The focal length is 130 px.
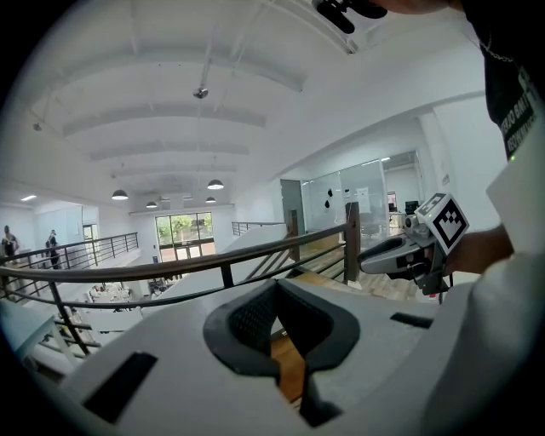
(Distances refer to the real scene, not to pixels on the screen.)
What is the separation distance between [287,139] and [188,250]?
7.31m

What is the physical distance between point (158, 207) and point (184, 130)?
15.652ft

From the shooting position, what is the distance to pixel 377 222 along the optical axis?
9.721 feet

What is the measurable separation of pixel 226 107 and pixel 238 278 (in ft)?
12.87

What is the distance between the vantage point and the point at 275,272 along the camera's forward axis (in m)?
0.95

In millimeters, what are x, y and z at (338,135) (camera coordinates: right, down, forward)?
(961, -1233, 1643)

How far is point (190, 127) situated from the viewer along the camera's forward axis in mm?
2781

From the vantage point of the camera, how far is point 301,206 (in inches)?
184.62

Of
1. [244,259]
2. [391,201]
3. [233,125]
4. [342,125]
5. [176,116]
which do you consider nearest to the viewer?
[244,259]

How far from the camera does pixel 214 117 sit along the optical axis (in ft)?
8.49

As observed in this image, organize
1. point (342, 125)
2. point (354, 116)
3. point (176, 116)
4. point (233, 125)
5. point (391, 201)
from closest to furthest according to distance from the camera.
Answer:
point (354, 116) → point (342, 125) → point (176, 116) → point (233, 125) → point (391, 201)

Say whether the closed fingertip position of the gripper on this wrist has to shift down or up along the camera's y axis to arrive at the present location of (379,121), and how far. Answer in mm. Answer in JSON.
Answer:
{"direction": "up", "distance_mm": 1255}

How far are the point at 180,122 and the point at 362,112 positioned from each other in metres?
4.05

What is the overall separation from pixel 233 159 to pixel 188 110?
109.68 inches

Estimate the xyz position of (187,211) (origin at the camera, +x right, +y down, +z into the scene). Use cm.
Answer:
(-446.5, -27.8, 584.8)

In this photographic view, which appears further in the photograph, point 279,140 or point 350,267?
point 279,140

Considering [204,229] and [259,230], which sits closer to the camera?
[259,230]

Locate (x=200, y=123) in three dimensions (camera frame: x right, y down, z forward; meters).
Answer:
(-2.011, -2.545, 2.726)

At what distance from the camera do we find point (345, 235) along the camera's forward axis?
1.56 m

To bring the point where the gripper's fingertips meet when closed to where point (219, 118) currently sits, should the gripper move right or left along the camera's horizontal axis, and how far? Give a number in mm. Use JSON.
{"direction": "left", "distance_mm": 1426}

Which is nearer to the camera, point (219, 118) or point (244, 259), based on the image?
point (244, 259)

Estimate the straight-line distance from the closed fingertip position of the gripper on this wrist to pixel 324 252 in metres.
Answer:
1.33

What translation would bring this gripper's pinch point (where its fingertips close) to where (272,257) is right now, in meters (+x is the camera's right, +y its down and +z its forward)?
(-0.071, 0.814, 2.556)

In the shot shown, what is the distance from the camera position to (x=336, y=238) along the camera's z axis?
3.72 metres

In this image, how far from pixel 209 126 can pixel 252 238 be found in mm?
3329

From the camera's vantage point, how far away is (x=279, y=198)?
413.2cm

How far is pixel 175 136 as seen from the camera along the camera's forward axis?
2.94 metres
